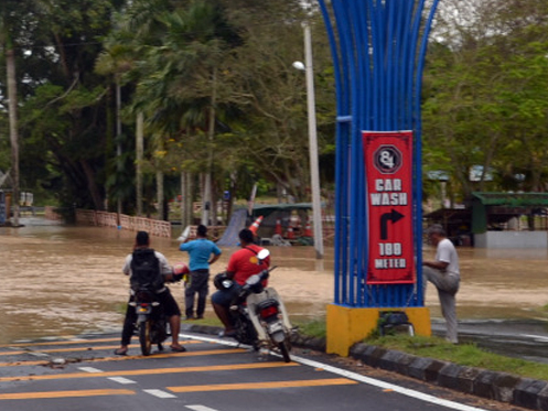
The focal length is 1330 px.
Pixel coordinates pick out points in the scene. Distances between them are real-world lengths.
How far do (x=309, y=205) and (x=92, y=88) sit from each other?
83.8ft

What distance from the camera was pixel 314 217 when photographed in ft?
128

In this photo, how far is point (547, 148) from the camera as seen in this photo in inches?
1893

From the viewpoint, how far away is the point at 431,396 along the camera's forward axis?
12105 millimetres

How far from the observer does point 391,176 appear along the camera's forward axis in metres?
14.5

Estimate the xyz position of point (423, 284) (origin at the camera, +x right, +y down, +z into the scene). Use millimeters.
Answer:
(1674, 888, 15151)

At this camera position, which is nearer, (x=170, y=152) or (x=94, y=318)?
(x=94, y=318)

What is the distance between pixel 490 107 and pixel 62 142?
103ft

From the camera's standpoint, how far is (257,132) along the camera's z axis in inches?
1912

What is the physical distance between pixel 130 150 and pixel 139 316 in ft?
167

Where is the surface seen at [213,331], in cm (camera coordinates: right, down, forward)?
(-89, 184, 1959)

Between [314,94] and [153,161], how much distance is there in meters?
10.7

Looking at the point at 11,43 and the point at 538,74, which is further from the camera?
the point at 11,43

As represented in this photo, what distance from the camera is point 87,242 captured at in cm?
5104

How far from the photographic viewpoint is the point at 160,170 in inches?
2092

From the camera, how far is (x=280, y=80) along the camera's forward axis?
46.0 meters

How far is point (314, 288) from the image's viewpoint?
29.6m

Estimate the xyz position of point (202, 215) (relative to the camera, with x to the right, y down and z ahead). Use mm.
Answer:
(-2945, 406, 54653)

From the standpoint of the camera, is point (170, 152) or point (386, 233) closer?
point (386, 233)

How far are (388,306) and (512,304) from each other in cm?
1065

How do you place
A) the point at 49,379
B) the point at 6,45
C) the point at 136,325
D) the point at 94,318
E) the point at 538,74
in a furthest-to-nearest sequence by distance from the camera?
the point at 6,45 > the point at 538,74 > the point at 94,318 > the point at 136,325 > the point at 49,379

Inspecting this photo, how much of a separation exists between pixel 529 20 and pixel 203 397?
119ft

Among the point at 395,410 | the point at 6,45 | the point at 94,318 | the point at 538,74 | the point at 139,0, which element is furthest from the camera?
the point at 6,45
